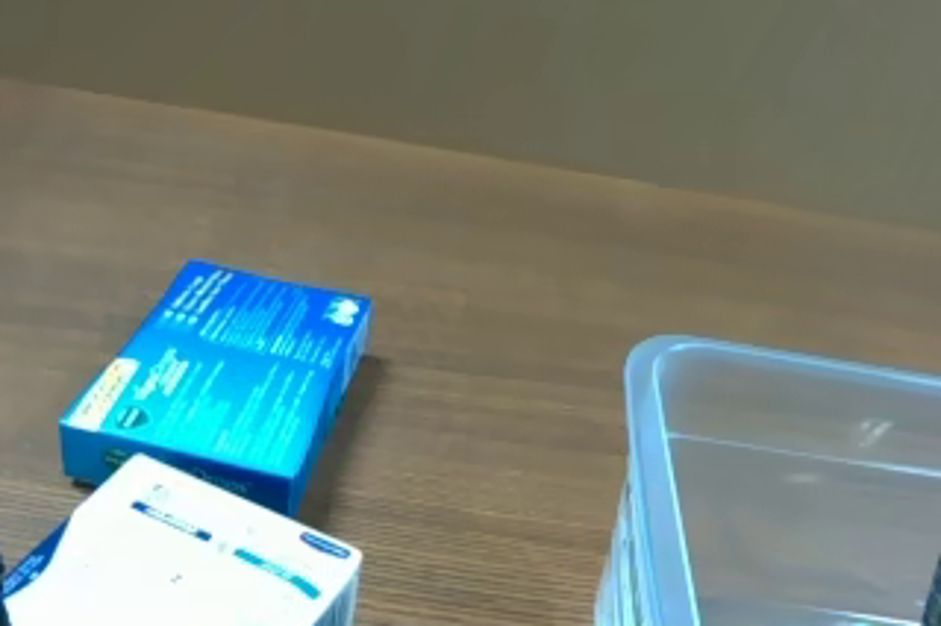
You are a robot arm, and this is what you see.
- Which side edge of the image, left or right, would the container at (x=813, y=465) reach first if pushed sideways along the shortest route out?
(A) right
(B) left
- A
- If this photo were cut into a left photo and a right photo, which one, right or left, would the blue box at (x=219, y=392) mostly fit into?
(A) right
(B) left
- B
